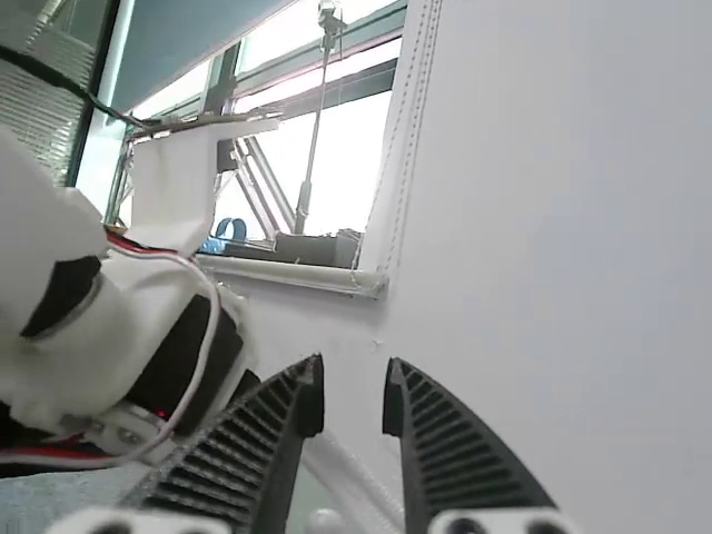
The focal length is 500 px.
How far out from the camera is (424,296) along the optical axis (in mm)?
645

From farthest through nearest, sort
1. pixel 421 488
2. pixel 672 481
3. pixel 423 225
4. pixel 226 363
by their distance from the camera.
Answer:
pixel 423 225, pixel 672 481, pixel 226 363, pixel 421 488

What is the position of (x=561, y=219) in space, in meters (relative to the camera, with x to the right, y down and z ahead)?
(0.208, -0.051, 0.533)

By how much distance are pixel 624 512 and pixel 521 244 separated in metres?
0.27

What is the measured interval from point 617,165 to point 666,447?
0.872ft

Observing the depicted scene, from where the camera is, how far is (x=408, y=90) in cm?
74.3

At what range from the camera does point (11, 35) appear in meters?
2.06

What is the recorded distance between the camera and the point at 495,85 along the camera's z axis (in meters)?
0.63

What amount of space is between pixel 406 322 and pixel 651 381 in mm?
295

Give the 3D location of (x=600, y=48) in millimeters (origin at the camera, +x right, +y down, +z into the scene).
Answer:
(253, -236, 542)

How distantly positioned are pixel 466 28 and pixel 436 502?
2.338 ft

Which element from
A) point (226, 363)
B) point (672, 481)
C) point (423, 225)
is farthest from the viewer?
point (423, 225)

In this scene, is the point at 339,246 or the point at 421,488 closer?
the point at 421,488

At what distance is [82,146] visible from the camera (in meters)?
2.24

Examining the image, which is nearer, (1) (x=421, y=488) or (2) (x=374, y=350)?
(1) (x=421, y=488)

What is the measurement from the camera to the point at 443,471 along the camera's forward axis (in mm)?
87

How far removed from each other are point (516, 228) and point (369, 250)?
0.772 feet

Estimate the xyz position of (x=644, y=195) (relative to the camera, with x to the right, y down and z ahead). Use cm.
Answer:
(26.5, -6.9, 47.8)

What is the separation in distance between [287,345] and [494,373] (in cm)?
39.3

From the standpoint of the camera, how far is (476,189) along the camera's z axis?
2.031 feet

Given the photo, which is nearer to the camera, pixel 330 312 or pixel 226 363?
pixel 226 363

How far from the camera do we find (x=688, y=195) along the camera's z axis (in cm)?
45.1

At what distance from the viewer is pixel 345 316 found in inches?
29.24
